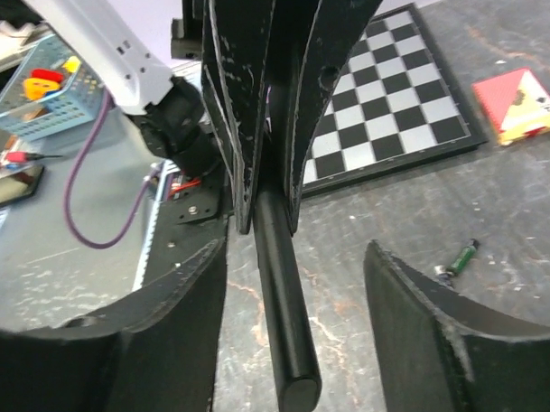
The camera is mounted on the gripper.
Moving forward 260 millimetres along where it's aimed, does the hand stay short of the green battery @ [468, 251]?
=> no
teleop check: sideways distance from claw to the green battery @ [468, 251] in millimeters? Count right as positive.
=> 162
